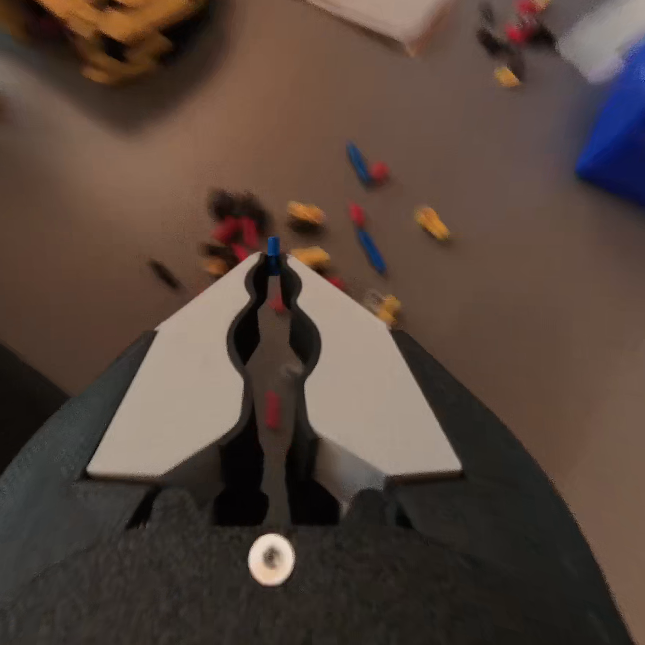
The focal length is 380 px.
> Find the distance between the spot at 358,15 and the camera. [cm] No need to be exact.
Maybe 23cm.
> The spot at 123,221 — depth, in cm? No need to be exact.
Approximately 19cm.
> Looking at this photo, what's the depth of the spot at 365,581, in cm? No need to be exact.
5cm or so.
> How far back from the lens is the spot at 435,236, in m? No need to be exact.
Roughly 0.21m from the viewpoint.
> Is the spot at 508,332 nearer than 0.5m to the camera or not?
yes
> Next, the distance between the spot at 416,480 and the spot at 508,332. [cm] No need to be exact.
16cm
